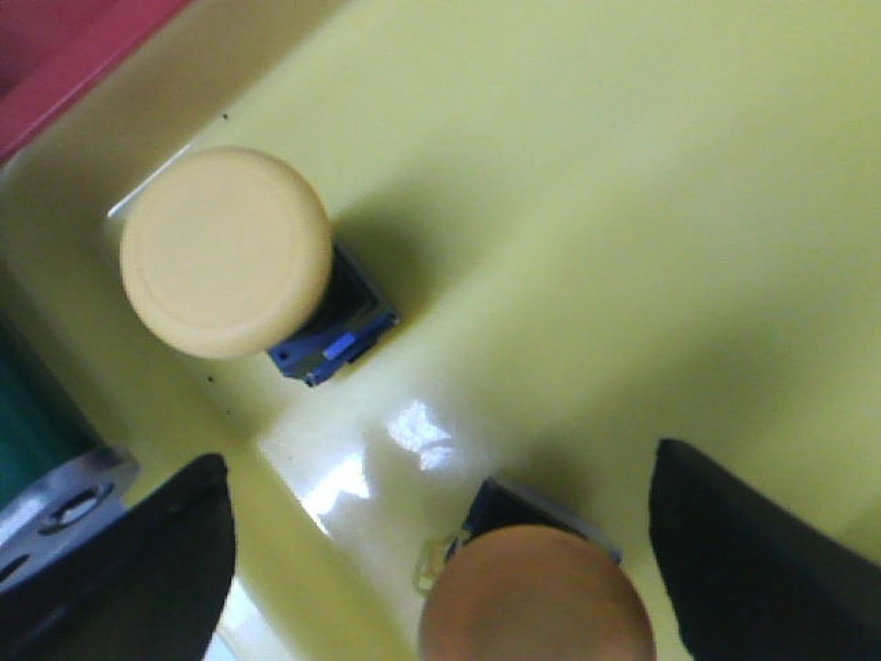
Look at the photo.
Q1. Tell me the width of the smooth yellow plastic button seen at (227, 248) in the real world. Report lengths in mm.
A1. 38 mm

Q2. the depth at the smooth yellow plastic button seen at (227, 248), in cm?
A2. 12.3 cm

